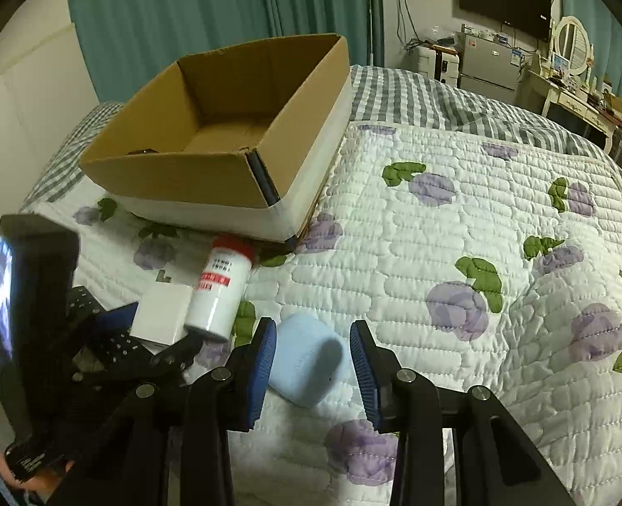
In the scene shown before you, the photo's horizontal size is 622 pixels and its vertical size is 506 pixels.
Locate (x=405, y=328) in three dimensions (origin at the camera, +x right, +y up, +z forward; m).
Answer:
(0.058, -0.046, 0.146)

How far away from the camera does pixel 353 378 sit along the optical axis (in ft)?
0.458

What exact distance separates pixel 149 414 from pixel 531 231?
0.933ft

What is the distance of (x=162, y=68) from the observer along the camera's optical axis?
0.887 metres

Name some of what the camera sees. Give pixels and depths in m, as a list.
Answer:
- floral quilt (480, 270): 0.159 m
- pale blue earbud case (307, 359): 0.143 m

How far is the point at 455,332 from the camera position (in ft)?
0.459

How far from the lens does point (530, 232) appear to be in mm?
172

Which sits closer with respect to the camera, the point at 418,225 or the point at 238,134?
the point at 418,225

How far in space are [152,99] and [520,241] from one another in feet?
1.341

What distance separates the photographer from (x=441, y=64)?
1086 mm

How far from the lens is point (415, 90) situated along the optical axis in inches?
12.35

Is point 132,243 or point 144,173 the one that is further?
point 132,243

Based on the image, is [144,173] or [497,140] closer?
[144,173]

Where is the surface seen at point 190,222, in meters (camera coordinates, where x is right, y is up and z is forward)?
(-0.097, 0.025, 0.191)

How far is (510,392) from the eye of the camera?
10.6cm

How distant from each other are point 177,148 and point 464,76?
1681mm

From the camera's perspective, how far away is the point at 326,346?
146 mm

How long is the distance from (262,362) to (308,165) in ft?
0.423
